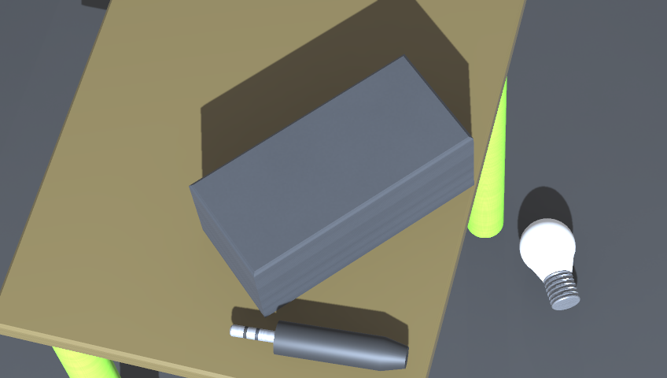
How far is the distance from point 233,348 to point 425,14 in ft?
0.419

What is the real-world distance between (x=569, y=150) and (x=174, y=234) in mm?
248

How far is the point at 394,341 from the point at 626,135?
260mm

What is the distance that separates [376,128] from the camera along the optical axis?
52.2 centimetres

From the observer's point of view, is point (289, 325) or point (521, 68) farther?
point (521, 68)

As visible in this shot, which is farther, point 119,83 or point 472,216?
point 472,216

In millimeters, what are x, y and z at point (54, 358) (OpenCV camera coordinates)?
(-112, 68, 719)

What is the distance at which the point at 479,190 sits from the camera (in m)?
0.692

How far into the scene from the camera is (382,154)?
1.700 ft

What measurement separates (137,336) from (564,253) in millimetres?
228

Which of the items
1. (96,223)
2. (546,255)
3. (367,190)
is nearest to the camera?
(367,190)

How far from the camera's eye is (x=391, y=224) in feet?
1.745

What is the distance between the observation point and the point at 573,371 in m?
0.701

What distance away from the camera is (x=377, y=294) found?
533 mm

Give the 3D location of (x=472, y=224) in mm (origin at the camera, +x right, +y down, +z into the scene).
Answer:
(56, 14, 723)

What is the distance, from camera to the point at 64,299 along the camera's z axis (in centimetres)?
53.9

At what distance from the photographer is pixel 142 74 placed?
57.3cm
